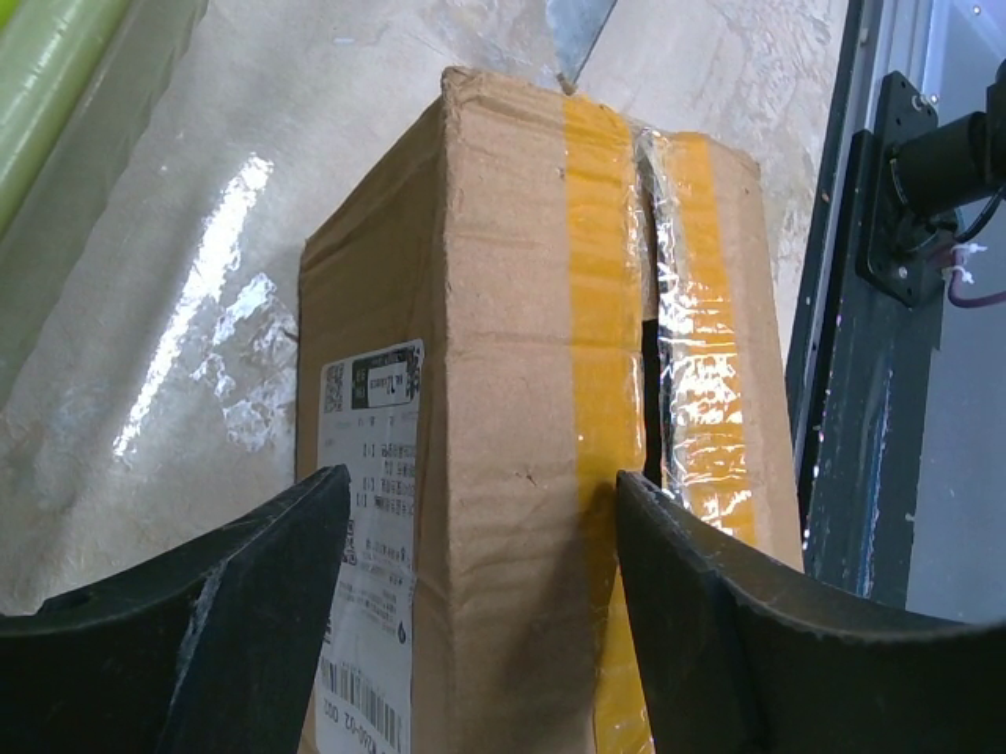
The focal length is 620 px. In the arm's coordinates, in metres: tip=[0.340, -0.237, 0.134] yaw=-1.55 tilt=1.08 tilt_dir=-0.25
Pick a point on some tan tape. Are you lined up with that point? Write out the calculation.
Tan tape: pixel (598, 283)
Spot straight below the gripper: (479, 483)
Offset right in the image ~ 0.022 m
Offset up in the image ~ 0.048 m
Image right, in the arm's axes = (cos(yaw), sin(yaw)) = (cos(-1.55), sin(-1.55)) = (0.021, -1.000)
Image up, in the arm's axes = (-sin(yaw), cos(yaw)) = (1.000, 0.021)
Move = offset right * image right + offset up * image up = 0.022 * (0.021, -1.000) + 0.048 * (1.000, 0.021) = (0.048, -0.021) m
Goal = tip + move = (0.340, -0.237) + (0.048, -0.021) = (0.388, -0.258) m
Distance to move = sqrt(0.048**2 + (-0.021)**2) = 0.052 m
Lined up (within 0.02 m)? 0.052 >= 0.02, so no
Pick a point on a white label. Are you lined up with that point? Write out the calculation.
White label: pixel (370, 534)
Spot straight below the gripper: (479, 483)
Offset right in the image ~ -0.017 m
Offset up in the image ~ -0.014 m
Image right, in the arm's axes = (cos(yaw), sin(yaw)) = (cos(-1.55), sin(-1.55)) = (0.021, -1.000)
Image up, in the arm's axes = (-sin(yaw), cos(yaw)) = (1.000, 0.021)
Move = offset right * image right + offset up * image up = -0.017 * (0.021, -1.000) + (-0.014) * (1.000, 0.021) = (-0.014, 0.017) m
Goal = tip + move = (0.340, -0.237) + (-0.014, 0.017) = (0.326, -0.220) m
Distance to move = sqrt((-0.014)**2 + 0.017**2) = 0.022 m
Lined up (within 0.02 m)? 0.022 >= 0.02, so no
